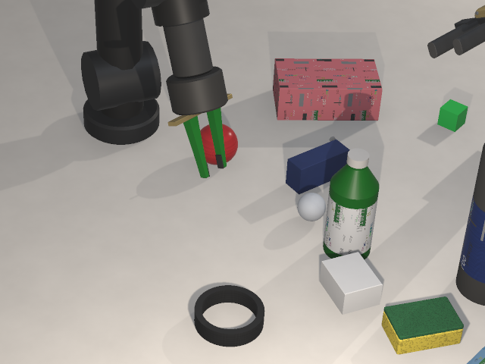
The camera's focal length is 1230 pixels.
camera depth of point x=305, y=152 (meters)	1.89
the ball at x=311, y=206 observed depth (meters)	1.81
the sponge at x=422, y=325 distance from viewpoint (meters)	1.62
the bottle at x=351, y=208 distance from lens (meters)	1.70
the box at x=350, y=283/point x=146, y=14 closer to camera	box at x=350, y=283
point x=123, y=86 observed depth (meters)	1.91
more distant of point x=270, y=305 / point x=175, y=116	point x=175, y=116
